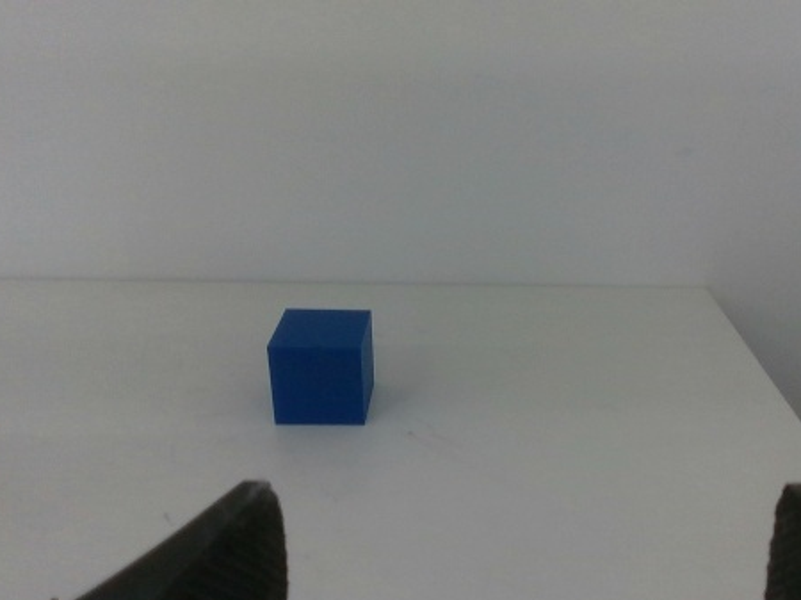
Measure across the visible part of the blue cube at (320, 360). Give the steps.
Physical size: about 6.6 cm
Opposite edges: (320, 310), (320, 422)
Apparent size = 422 - 310 = 112 px
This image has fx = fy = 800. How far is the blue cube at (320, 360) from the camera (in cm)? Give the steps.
Distance from the camera = focal length * physical size / apparent size = 800 * 6.6 / 112 = 47.1 cm
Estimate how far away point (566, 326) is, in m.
0.602
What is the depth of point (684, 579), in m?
0.356
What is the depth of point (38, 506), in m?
0.393
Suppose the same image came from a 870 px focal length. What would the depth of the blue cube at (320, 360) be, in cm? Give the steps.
Distance from the camera = focal length * physical size / apparent size = 870 * 6.6 / 112 = 51.3 cm
